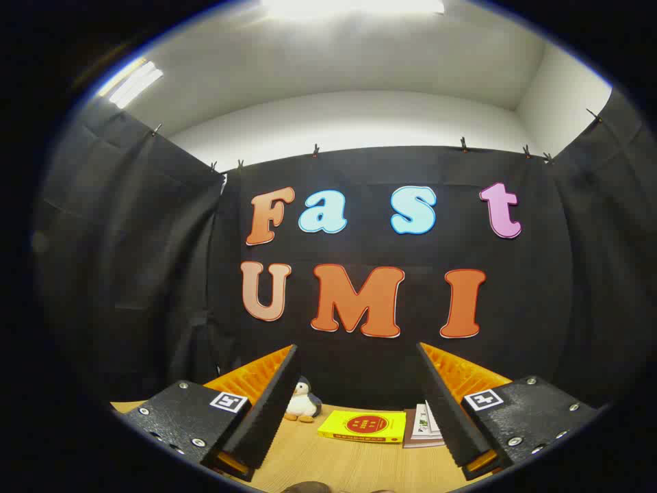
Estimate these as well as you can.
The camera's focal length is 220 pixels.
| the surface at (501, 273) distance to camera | 0.68 m |
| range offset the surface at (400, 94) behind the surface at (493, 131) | 0.38 m |
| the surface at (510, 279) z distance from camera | 0.65 m |
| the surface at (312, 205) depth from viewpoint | 1.07 m |
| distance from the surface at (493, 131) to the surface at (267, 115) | 2.19 m |
